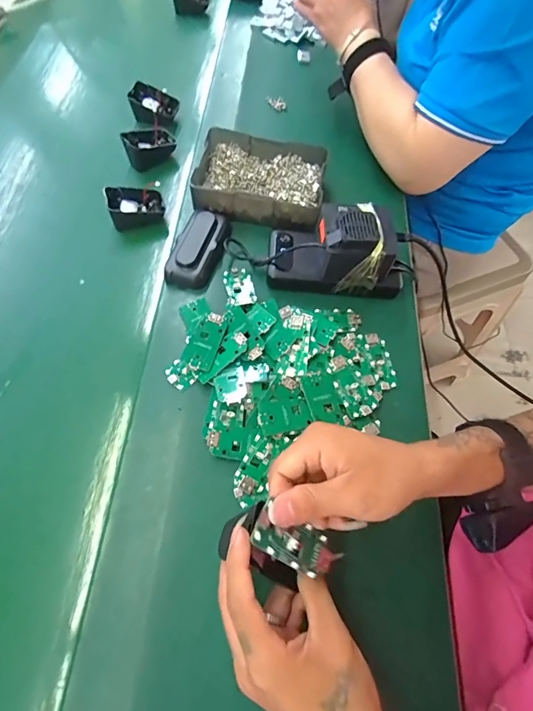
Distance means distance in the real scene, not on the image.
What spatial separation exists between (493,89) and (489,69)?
0.065ft

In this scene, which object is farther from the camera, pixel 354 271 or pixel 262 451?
pixel 354 271

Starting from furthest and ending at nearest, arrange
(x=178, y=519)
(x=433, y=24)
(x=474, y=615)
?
1. (x=433, y=24)
2. (x=474, y=615)
3. (x=178, y=519)

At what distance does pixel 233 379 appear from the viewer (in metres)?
0.395

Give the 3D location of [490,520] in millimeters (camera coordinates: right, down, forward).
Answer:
(176, 130, 311)

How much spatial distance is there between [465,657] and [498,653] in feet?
0.100

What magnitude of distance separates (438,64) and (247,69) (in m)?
0.358

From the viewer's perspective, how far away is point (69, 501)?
2.836 ft

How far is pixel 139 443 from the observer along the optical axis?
379 mm

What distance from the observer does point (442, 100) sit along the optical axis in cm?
45.1

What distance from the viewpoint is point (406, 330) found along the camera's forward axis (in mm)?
453

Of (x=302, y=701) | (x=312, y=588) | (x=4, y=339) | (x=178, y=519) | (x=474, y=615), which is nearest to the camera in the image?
(x=302, y=701)

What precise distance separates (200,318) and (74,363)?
2.187 ft

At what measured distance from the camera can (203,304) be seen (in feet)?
1.449

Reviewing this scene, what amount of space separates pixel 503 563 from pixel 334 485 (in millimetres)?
252

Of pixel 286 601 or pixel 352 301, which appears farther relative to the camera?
pixel 352 301

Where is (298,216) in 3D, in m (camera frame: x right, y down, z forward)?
(0.038, -0.167, 0.475)

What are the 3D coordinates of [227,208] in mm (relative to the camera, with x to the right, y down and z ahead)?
(-48, -182, 490)

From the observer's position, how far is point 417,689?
31.4 cm

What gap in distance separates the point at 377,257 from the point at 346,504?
25.5cm

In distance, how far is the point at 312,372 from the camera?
0.401 m

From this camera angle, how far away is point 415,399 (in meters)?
0.418

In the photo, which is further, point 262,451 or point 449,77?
point 449,77
